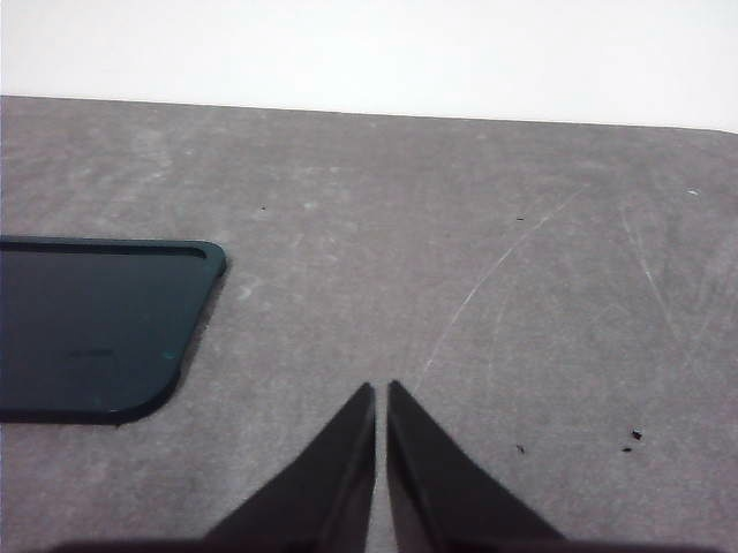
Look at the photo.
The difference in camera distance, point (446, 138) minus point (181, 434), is 16 inches.
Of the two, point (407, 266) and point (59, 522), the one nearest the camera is point (59, 522).
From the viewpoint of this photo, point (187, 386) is 11 inches away.
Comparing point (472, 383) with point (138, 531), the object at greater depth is point (472, 383).
